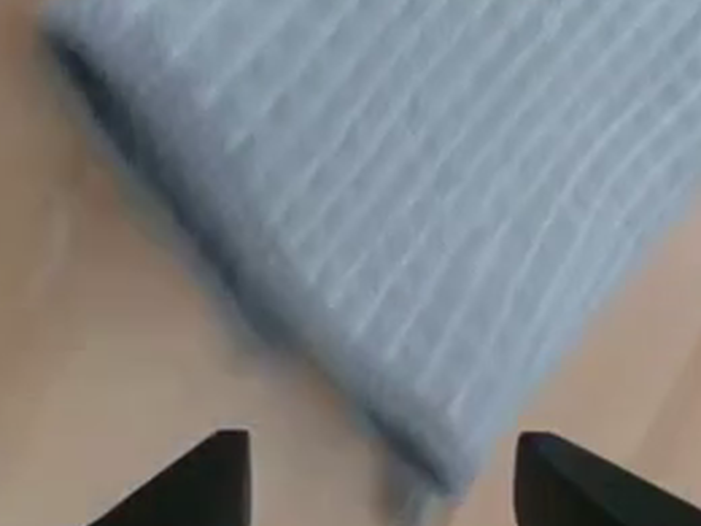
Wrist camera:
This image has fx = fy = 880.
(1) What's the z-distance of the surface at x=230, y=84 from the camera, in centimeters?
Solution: 13.4 centimeters.
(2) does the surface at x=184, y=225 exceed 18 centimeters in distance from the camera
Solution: No.
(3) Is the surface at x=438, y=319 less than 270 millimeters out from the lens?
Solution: Yes.
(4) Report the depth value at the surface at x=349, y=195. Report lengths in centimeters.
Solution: 15.0 centimeters.
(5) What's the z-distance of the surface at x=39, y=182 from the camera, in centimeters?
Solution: 12.1 centimeters.
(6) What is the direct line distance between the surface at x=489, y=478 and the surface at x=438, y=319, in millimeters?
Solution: 42 millimeters.
